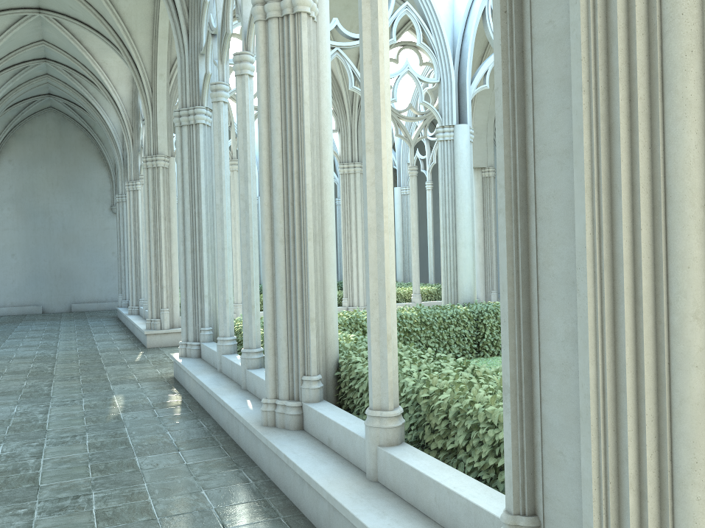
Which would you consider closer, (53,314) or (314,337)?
(314,337)

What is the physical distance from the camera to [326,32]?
5729 millimetres

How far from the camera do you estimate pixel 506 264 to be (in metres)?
2.43

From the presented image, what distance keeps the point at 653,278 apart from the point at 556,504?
35.2 inches

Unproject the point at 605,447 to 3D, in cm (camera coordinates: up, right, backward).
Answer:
(-58, 80, -205)

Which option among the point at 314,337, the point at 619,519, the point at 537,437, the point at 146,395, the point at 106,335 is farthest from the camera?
the point at 106,335

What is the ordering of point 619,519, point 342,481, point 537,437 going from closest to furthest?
point 619,519
point 537,437
point 342,481

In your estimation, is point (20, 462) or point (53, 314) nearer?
point (20, 462)

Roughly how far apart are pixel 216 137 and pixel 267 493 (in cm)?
491

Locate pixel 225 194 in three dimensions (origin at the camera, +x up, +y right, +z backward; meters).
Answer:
(0.90, -1.63, -8.36)

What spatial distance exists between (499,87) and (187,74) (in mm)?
8198

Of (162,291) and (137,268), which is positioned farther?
(137,268)

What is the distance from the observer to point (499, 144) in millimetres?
2446

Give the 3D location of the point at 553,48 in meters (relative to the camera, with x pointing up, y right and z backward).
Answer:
(0.75, 0.70, -2.28)

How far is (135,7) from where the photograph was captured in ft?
42.9

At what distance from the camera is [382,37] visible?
4.12 meters

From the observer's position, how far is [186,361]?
30.8ft

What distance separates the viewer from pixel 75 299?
25136mm

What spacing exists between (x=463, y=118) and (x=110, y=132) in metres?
13.8

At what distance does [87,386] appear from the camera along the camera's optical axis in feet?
31.3

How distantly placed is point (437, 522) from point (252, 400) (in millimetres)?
3514

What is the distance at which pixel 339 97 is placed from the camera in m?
15.8

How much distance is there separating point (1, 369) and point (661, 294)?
39.1 feet
